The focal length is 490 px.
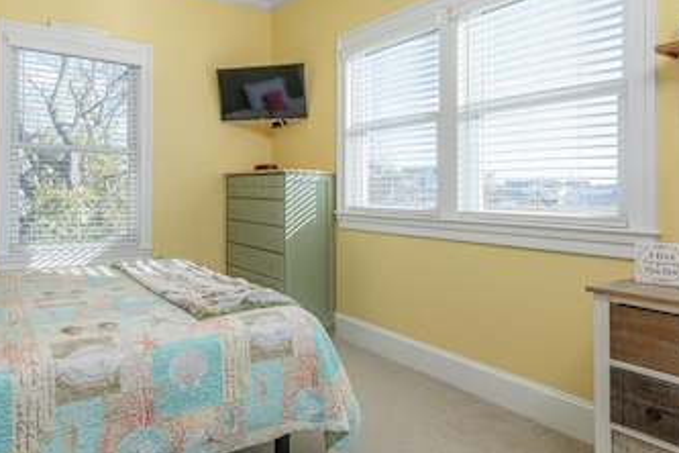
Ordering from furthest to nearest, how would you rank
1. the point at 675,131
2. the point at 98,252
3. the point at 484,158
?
the point at 98,252
the point at 484,158
the point at 675,131

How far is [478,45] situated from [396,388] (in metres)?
1.98

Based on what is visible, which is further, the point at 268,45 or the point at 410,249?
the point at 268,45

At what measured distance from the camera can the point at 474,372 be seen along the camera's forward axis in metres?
2.92

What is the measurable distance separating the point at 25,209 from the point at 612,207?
353cm

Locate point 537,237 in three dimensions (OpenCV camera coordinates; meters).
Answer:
(0.93, 0.05, 2.64)

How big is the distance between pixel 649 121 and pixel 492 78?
0.82 m

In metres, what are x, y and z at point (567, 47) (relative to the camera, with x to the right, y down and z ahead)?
(1.04, -0.85, 2.56)

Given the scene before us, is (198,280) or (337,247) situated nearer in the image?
(198,280)

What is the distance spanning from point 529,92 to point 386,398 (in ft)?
5.78

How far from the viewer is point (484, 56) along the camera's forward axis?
9.45 ft

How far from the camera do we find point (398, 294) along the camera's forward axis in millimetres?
3369

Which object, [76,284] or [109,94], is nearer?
[76,284]

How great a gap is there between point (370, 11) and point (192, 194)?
1.97 metres

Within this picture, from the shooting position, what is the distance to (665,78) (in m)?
2.22

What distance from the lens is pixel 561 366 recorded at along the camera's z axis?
257 cm

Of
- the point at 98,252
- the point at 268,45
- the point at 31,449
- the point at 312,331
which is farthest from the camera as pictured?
the point at 268,45

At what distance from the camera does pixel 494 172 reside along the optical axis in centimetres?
287

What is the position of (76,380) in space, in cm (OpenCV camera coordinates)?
(-77, 45, 131)

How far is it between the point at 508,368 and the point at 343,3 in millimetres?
2719

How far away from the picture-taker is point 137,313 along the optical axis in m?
1.73

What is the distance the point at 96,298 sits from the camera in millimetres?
1917

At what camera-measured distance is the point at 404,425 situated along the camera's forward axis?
8.16 feet
